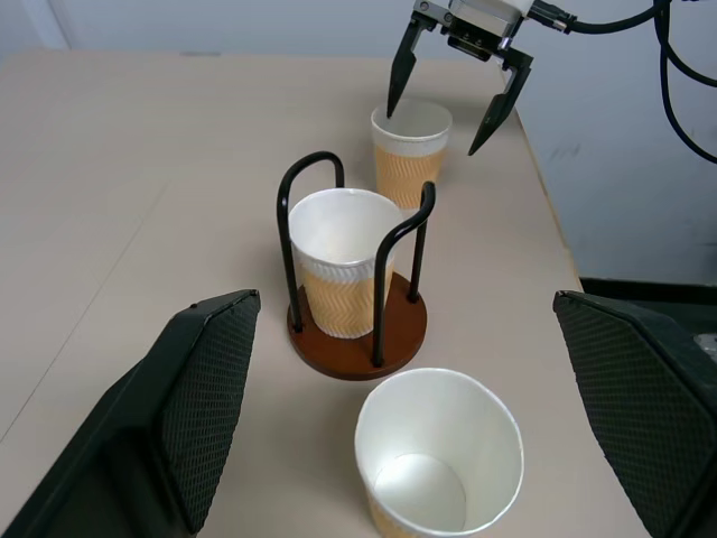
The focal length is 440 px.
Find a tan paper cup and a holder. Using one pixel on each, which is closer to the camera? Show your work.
Tan paper cup: pixel (409, 140), depth ≈ 37.3 cm
Holder: pixel (366, 358), depth ≈ 30.4 cm
Depths: 30.4 < 37.3
Closer: holder
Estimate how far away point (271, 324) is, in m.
0.34
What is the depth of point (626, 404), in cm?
7.5
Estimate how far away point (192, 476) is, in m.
0.07
